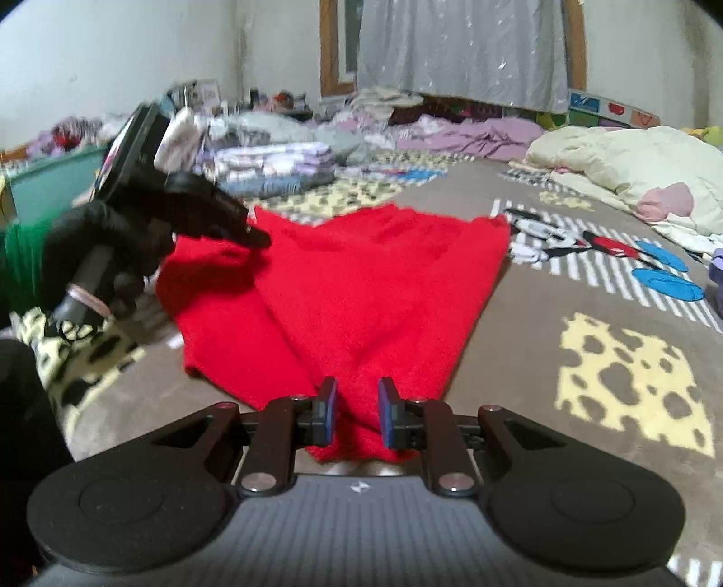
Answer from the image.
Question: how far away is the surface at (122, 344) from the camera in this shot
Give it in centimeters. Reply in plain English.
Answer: Approximately 23.6 cm.

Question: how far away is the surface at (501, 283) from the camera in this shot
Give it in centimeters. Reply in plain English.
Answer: Approximately 30.8 cm.

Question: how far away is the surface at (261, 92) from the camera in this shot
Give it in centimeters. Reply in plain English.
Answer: Approximately 196.1 cm.

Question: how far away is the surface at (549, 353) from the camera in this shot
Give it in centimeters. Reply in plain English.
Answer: Approximately 21.6 cm.

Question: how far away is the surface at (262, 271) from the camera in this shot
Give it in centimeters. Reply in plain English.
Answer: Approximately 28.2 cm.

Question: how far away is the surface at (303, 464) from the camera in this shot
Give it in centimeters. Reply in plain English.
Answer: Approximately 15.8 cm.

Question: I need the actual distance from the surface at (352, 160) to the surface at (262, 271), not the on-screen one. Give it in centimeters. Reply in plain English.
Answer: About 79.4 cm apart.

